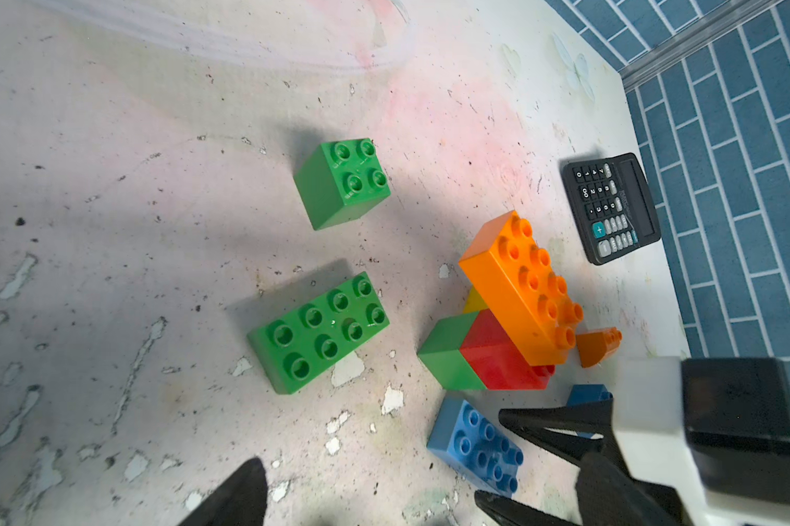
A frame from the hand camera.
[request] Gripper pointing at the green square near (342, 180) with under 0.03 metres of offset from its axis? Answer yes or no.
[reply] No.
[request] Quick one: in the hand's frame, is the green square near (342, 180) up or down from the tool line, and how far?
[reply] Up: 0.04 metres.
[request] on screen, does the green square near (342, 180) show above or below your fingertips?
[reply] Above.
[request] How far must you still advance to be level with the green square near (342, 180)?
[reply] 0.11 metres.
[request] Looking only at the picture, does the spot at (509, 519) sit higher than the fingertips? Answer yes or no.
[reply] No.
